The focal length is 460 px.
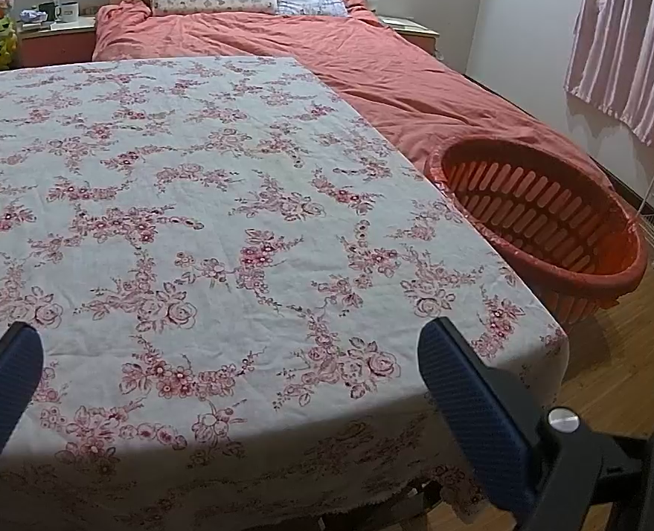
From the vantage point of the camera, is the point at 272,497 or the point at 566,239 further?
the point at 566,239

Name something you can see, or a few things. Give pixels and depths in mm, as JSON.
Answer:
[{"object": "table", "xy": [85, 201], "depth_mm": 304}, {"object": "basket", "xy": [541, 223], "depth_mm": 588}]

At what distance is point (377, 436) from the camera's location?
9.44 inches

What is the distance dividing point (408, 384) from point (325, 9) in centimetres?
241.7

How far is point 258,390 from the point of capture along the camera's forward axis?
218 mm

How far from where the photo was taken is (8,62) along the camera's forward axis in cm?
176.0

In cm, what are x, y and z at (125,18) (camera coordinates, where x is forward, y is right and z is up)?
(170.1, -88.0, 111.4)

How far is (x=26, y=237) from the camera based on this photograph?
0.260 meters

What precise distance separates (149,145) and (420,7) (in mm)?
2991

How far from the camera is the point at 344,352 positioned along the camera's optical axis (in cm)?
24.8

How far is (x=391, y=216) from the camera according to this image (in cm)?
35.8

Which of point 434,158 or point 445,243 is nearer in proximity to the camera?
point 445,243

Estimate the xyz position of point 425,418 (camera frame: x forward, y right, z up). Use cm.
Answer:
(25.2, 6.0, -8.8)

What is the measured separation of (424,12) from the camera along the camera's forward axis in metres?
2.780

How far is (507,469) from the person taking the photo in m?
0.078

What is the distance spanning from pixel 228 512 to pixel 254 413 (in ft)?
0.259

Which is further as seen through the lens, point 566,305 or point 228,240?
point 566,305

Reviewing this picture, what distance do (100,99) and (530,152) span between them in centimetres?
54.1
